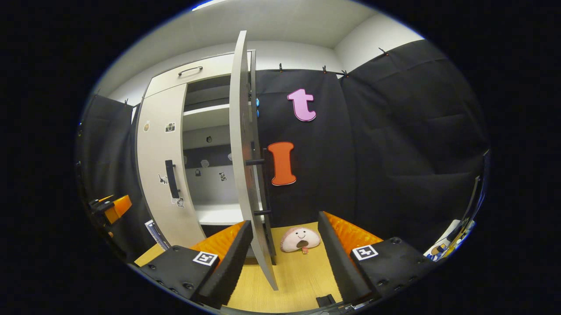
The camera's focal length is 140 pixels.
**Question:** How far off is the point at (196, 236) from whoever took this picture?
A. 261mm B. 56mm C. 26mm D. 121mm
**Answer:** A

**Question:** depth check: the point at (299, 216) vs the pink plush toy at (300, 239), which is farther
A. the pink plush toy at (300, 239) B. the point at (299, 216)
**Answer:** B

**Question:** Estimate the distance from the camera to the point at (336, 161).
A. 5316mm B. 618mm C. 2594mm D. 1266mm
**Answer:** B

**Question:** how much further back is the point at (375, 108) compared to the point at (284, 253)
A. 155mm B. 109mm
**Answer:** B

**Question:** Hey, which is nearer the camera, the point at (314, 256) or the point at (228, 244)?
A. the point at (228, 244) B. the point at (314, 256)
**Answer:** A

